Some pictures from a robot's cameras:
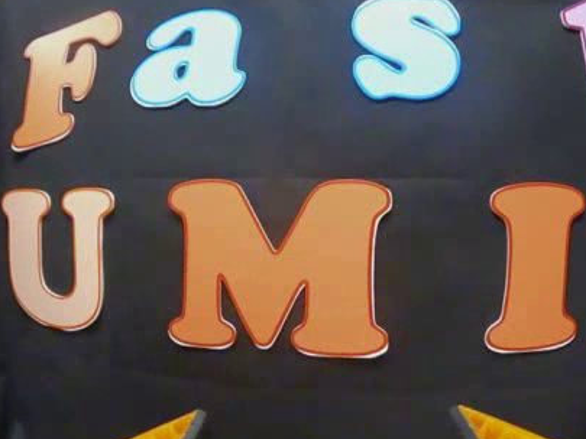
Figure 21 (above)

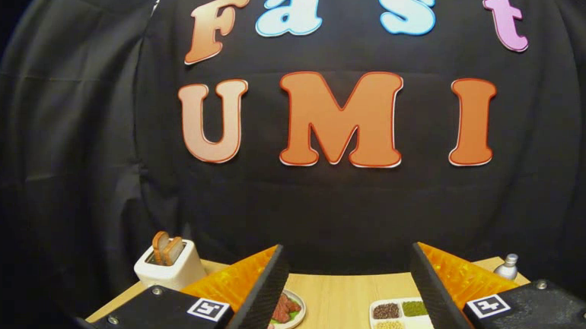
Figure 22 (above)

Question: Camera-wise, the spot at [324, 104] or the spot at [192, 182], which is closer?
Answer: Weighing the spot at [324, 104] against the spot at [192, 182] for camera distance, the nearer is the spot at [324, 104].

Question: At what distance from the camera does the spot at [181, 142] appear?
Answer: The depth of the spot at [181, 142] is 873 millimetres.

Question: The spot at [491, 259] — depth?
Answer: In camera coordinates, the spot at [491, 259] has a depth of 563 millimetres.

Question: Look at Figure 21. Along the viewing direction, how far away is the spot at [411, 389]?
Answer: The camera's distance to the spot at [411, 389] comes out to 673 millimetres.

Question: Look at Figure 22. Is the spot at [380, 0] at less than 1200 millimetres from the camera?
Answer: yes

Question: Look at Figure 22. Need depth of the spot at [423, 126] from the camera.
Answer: The spot at [423, 126] appears at a camera distance of 630 millimetres.

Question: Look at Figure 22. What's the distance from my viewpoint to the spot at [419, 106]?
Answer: The spot at [419, 106] sits 622 millimetres from the camera.

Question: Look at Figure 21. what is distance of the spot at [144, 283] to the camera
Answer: The picture puts the spot at [144, 283] at a depth of 779 millimetres.

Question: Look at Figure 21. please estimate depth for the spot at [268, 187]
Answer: The spot at [268, 187] lies at roughly 748 millimetres from the camera.

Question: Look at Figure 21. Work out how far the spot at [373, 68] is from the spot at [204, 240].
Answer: The vector from the spot at [373, 68] to the spot at [204, 240] has a length of 425 millimetres.

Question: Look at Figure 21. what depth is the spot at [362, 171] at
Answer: Seen from the camera, the spot at [362, 171] lies at a depth of 723 millimetres.

